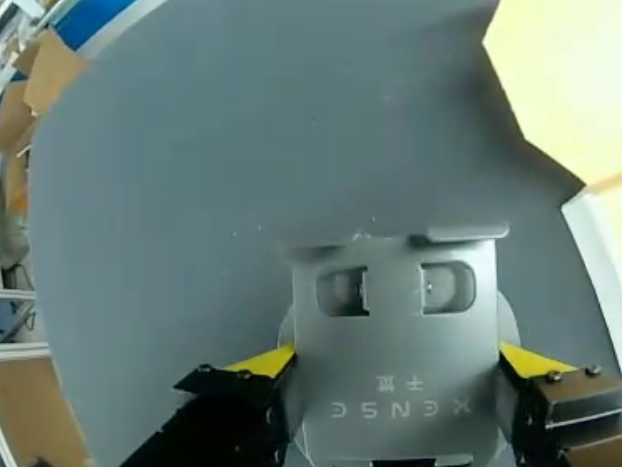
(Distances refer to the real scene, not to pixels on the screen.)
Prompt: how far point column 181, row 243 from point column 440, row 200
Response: The segment joining point column 181, row 243 and point column 440, row 200 has a length of 0.203 m.

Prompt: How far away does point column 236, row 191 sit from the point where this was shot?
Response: Point column 236, row 191 appears at a camera distance of 0.268 m.

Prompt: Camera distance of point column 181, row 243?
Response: The range from the camera to point column 181, row 243 is 0.276 m.

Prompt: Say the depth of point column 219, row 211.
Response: Point column 219, row 211 sits 0.270 m from the camera.

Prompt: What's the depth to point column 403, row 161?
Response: Point column 403, row 161 appears at a camera distance of 0.237 m.

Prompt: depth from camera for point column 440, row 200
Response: Point column 440, row 200 lies at roughly 0.226 m from the camera.

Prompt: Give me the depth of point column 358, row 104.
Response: The depth at point column 358, row 104 is 0.253 m.

